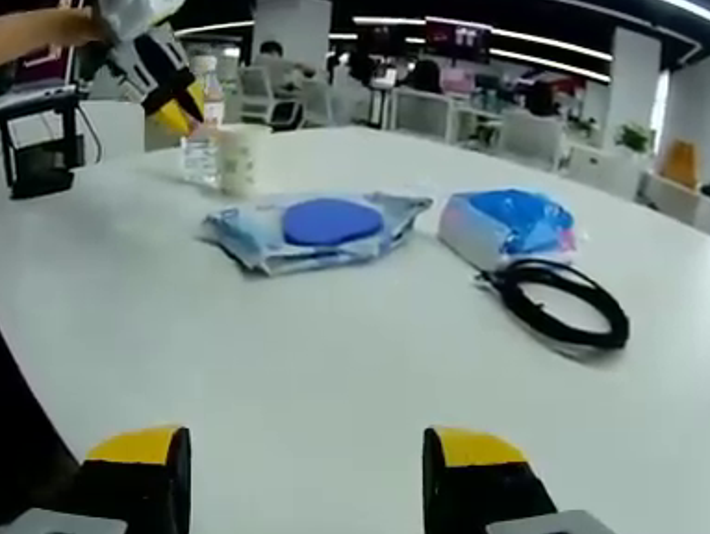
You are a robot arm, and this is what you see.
Is the spot at pixel <406, 388> at a shallower depth than the spot at pixel <351, 264>? Yes or no?
Answer: Yes.
What is the depth value of the spot at pixel <316, 47>? Give it in cm.
Answer: About 541.7cm.
camera to the spot at pixel <616, 164> distance pls
Give it in cm.
Answer: About 278.8cm.
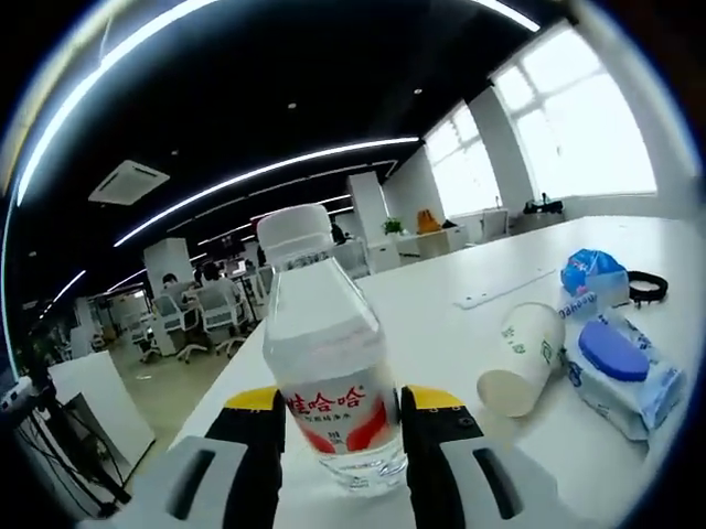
Is the spot at pixel <436, 205> at a shallower depth than the spot at pixel <351, 351>? Yes or no?
Answer: No.
What is the depth value of the spot at pixel <469, 365>? Give it in cm.
Answer: About 22.4cm.
camera to the spot at pixel <481, 163> distance pls
Give it in cm.
Answer: About 299.3cm.
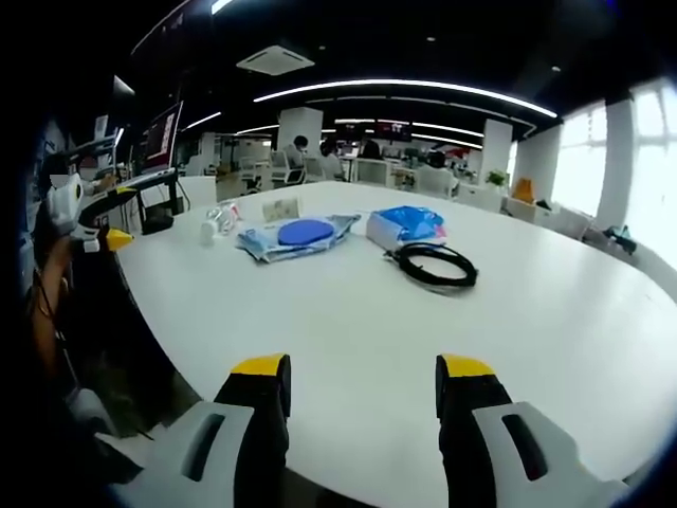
Is the spot at pixel <471, 300> at a shallower depth than the spot at pixel <288, 132>? Yes or no?
Answer: Yes.
What is the depth value of the spot at pixel <424, 276>? Give it in cm.
Answer: About 29.3cm.
camera to the spot at pixel <389, 186> distance pls
Give it in cm.
Answer: About 281.8cm.
